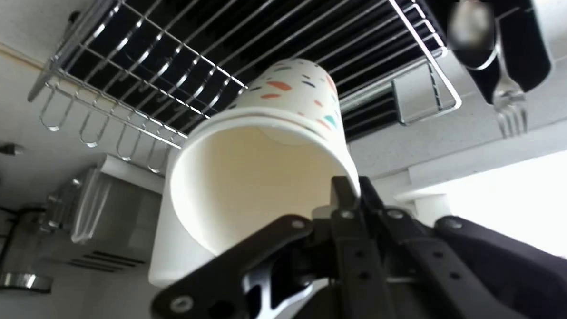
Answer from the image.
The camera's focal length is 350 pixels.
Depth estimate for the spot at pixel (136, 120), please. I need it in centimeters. approx. 55.9 centimeters
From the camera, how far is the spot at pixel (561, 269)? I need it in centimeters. approx. 9.6 centimeters
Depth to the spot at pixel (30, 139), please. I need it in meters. approx. 0.749 meters
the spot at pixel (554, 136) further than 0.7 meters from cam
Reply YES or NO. NO
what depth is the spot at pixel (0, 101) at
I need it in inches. approx. 25.4 inches
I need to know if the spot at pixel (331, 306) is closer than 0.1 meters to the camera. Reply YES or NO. YES
